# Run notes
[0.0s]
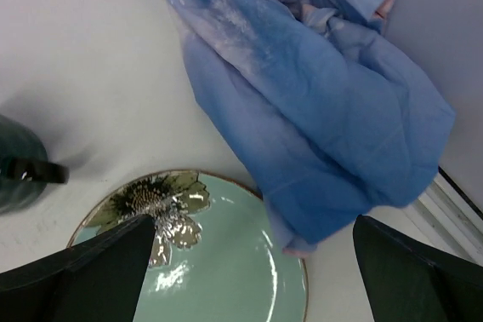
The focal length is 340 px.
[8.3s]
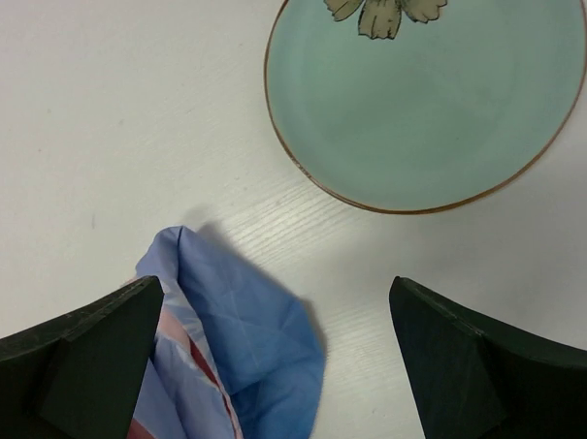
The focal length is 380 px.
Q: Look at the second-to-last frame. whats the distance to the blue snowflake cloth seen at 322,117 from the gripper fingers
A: About 5.1 in.
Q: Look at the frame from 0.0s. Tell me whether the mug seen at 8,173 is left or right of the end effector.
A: Left.
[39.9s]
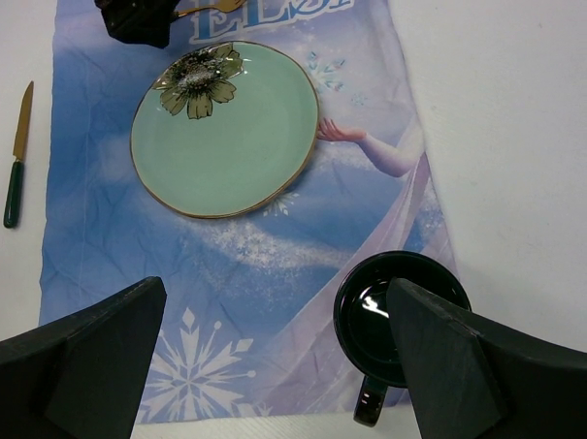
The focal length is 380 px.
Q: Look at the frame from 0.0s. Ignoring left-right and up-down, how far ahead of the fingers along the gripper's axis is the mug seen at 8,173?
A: About 2.4 in.
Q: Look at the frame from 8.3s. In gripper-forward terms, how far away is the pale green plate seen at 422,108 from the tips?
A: About 6.0 in.
